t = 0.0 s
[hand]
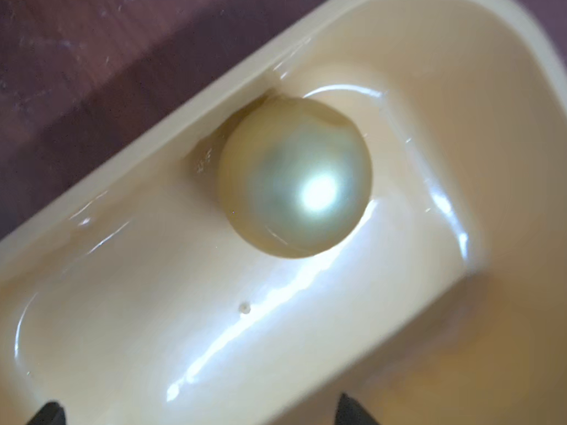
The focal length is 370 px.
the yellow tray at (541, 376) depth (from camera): 0.17m
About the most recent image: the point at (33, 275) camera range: 0.15m
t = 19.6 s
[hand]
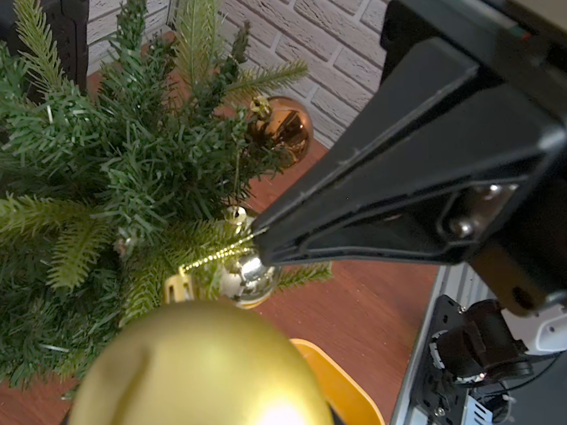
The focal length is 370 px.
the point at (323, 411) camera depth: 0.08m
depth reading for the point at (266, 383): 0.07m
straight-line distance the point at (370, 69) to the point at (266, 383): 0.76m
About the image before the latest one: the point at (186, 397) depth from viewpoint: 0.18m
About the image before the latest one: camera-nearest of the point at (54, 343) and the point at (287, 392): The point at (54, 343)
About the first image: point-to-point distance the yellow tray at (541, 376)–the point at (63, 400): 0.20m
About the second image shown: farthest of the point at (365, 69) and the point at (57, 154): The point at (365, 69)
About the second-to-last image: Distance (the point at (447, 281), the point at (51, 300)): 0.19m
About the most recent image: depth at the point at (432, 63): 0.13m
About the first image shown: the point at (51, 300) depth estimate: 0.16m
